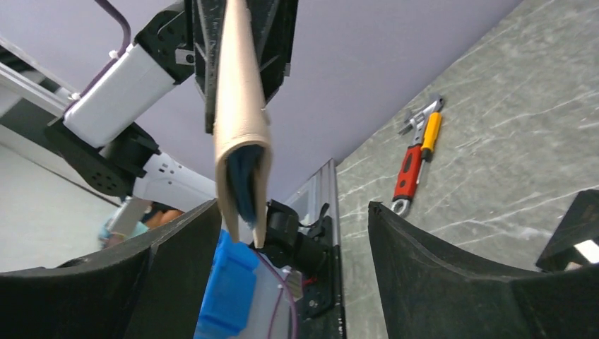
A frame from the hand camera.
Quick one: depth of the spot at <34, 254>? That's 2.428 metres.
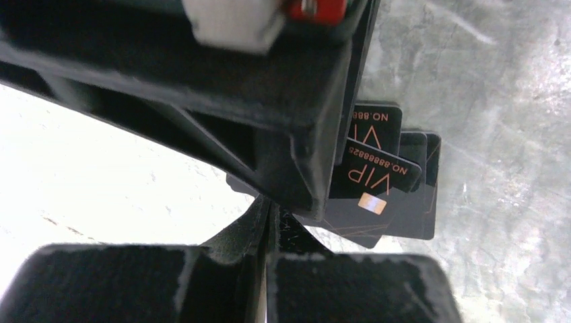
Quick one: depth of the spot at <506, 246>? That's 0.122 metres.
